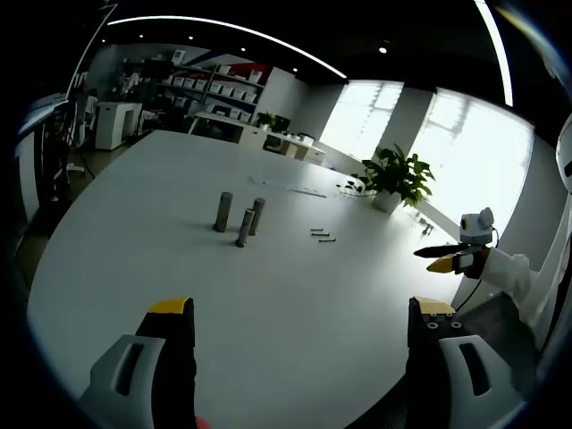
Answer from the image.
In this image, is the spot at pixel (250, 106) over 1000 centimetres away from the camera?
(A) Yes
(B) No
B

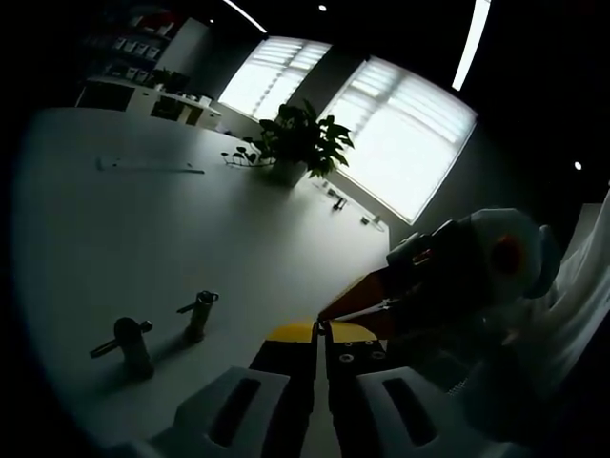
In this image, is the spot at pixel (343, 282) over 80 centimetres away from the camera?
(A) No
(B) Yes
A

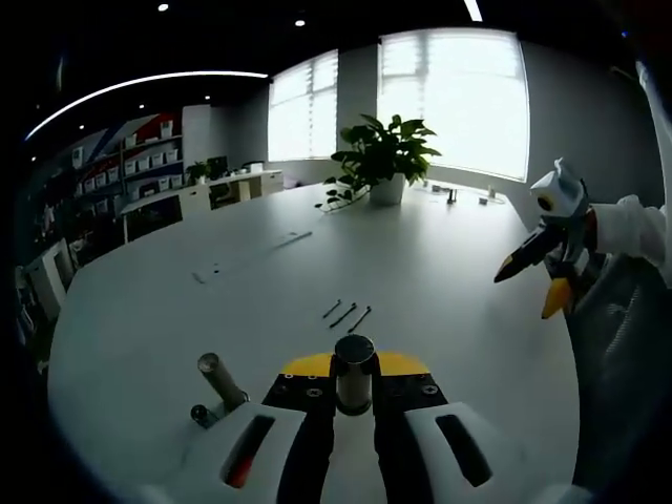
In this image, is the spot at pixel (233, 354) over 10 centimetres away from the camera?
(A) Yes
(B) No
A

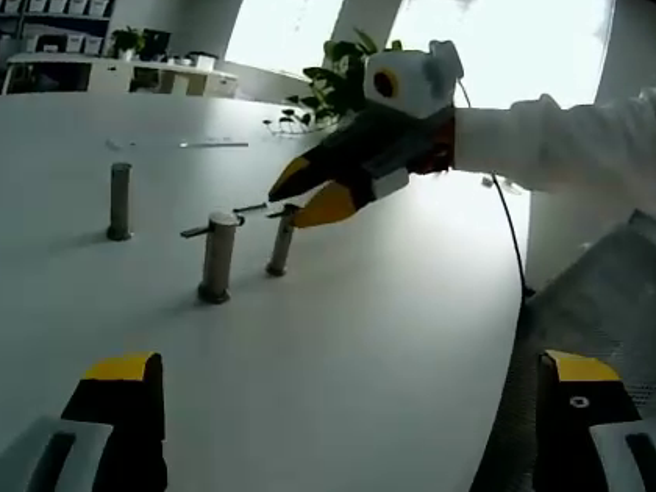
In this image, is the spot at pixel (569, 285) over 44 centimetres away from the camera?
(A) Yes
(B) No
B

